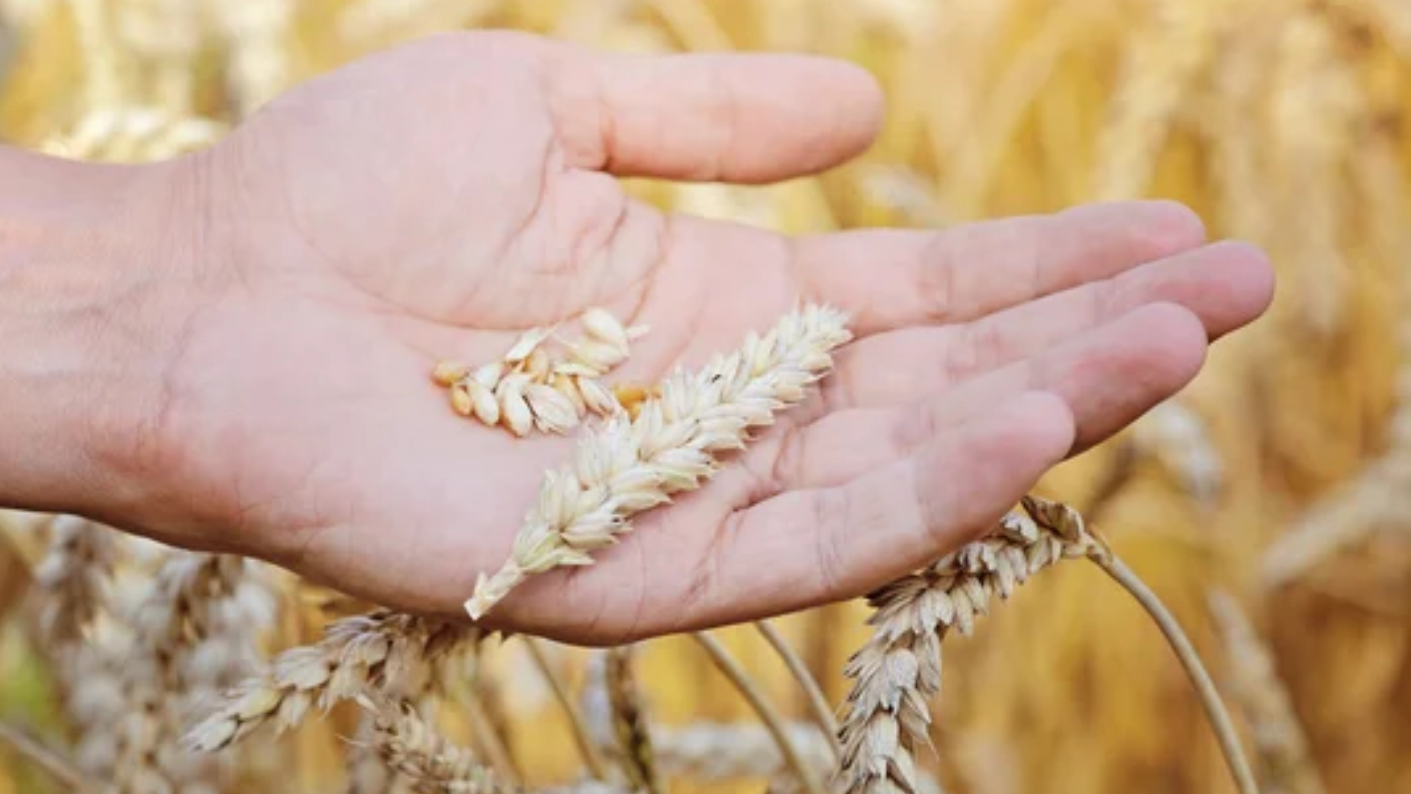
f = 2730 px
Q1. The dry wheat husk at pixel (665, 447) is it farther from camera than the spot at (618, 230)?
A1. no

Q2. I'd like the distance from the camera to the spot at (581, 584). Report lengths in mm. No need to be exact.
A2. 450 mm

Q3. So how far away from us is the spot at (156, 178) in this picture? Report lengths in mm. No need to be exact.
A3. 529 mm

Q4. Could you estimate how far the spot at (220, 259) is from the camera? Report lengths in mm. No need to be exact.
A4. 515 mm

Q5. The spot at (581, 584) is how far from the dry wheat husk at pixel (665, 447)? Report lengths in mm. No need to be exact.
A5. 29 mm

